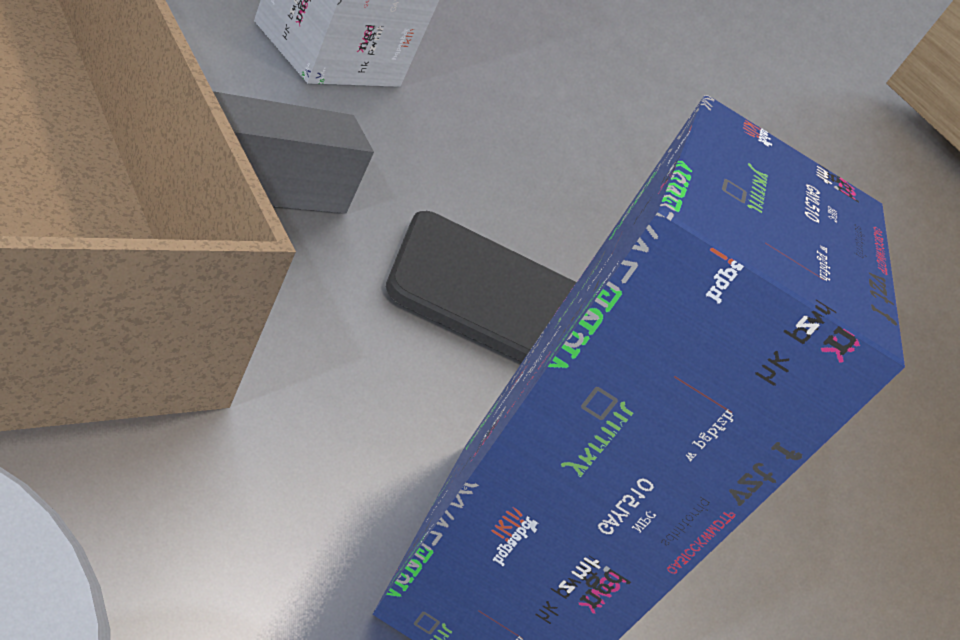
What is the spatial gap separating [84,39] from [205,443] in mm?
231

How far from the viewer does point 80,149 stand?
1.251ft

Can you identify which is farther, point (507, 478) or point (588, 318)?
point (507, 478)

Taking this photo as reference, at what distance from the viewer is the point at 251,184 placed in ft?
0.960

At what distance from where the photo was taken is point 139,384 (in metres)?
0.289

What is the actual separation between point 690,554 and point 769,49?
3.205 feet

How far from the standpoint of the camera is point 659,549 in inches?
9.24

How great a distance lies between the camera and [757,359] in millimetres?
199

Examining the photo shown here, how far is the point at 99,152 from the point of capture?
1.264ft

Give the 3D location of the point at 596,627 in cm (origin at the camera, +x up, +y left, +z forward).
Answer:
(-8.7, -3.3, 25.6)

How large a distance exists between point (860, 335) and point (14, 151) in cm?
32.6

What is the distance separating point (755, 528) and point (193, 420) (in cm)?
24.9

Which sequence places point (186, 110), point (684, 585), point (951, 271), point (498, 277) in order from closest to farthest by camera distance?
point (186, 110) → point (684, 585) → point (498, 277) → point (951, 271)

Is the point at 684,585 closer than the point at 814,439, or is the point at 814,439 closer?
the point at 814,439

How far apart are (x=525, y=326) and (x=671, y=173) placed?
215 mm

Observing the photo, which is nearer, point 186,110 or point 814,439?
point 814,439

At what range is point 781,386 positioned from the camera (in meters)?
0.201

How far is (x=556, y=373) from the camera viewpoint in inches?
8.59

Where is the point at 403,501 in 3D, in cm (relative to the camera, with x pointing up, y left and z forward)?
(-6.6, 2.8, 32.5)

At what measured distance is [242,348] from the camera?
0.300 m

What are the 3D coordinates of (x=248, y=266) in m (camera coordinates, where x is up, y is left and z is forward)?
(0.016, 0.070, 0.273)

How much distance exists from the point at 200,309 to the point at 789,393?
0.569 ft

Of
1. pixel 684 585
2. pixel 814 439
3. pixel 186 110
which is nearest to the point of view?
pixel 814 439
